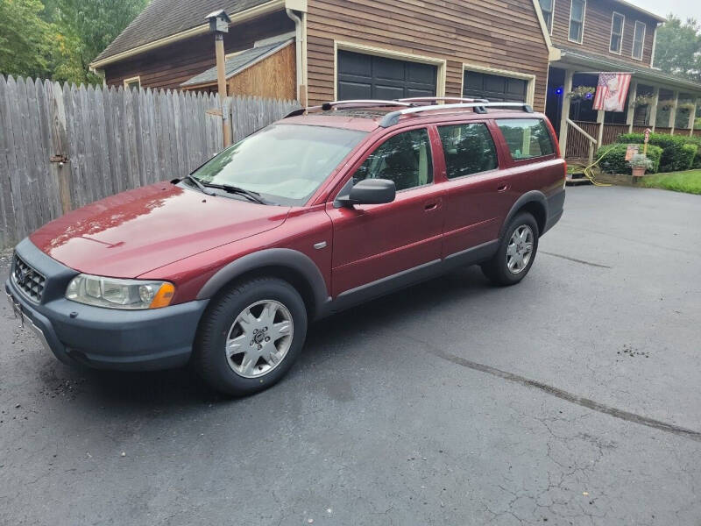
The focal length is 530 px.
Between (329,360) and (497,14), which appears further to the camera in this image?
(497,14)

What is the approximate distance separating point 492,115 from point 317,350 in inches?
114

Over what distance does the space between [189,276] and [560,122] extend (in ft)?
63.6

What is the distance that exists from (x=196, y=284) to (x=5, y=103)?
5092 mm

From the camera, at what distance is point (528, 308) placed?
504cm

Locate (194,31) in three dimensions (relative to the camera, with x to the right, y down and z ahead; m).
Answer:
(-3.58, -5.30, 12.13)

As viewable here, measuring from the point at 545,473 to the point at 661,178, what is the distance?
52.1 ft

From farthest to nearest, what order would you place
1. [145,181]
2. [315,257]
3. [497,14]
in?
[497,14] > [145,181] > [315,257]

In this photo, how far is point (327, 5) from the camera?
1035 cm

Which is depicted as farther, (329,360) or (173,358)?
(329,360)

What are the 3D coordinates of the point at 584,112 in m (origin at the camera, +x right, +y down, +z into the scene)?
(10.10, -6.48, 22.88)

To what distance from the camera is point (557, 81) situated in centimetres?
2069

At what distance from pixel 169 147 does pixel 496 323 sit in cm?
564

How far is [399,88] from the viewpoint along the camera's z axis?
1232cm

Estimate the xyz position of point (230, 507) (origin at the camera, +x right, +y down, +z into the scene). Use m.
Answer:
(-0.54, 1.09, 2.38)

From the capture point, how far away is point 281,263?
3324 millimetres

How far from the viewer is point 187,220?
3.33 metres

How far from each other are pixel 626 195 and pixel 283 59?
9400 mm

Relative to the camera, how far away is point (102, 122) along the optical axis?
7.15m

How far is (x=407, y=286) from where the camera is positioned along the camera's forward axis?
4.39m

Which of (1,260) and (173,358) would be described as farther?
(1,260)

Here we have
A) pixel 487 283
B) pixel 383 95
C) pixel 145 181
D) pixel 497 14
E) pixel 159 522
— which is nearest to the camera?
pixel 159 522

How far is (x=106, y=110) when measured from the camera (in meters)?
7.18
